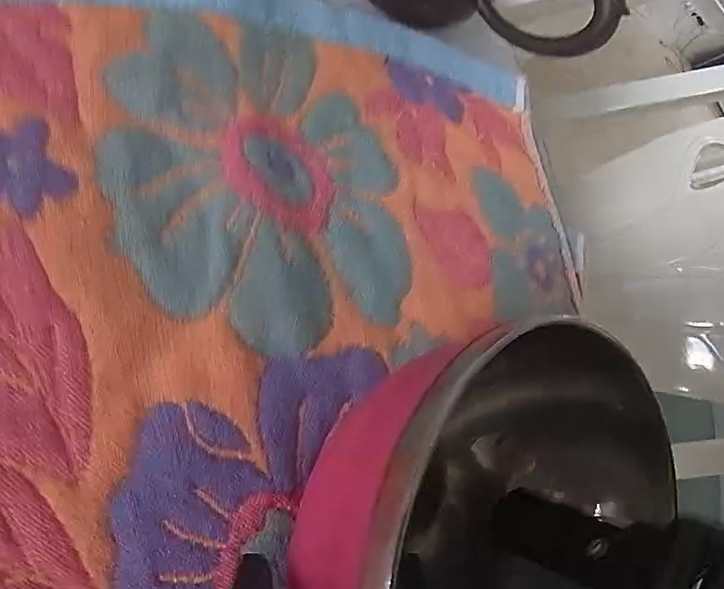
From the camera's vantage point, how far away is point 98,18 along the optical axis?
135 mm

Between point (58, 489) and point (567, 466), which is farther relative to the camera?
point (567, 466)

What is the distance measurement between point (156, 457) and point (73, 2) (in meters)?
0.131

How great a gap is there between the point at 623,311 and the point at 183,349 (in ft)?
1.473

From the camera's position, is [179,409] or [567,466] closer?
[179,409]

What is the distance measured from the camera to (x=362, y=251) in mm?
169

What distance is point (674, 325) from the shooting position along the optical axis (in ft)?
1.483

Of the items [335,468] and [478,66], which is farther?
[478,66]

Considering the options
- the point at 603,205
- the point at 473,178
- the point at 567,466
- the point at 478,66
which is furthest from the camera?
the point at 603,205

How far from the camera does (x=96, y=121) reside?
12.9cm

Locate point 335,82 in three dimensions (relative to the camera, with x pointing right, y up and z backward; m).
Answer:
(-0.008, 0.073, -0.182)

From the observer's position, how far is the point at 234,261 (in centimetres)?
14.3

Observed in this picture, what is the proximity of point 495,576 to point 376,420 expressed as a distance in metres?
0.085

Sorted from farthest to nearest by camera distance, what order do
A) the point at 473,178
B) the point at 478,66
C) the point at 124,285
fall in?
the point at 478,66 → the point at 473,178 → the point at 124,285

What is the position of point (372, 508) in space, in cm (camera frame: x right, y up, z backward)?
(0.2, -3.5, -8.8)

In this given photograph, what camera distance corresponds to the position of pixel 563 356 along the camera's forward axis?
14.1 centimetres

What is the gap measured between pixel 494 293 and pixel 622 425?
0.236 ft

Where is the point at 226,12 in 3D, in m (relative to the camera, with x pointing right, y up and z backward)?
(-0.040, 0.094, -0.162)

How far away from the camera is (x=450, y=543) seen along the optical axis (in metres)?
0.157

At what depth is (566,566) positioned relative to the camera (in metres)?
0.115

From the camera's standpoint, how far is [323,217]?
0.164 meters

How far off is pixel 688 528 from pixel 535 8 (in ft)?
1.759
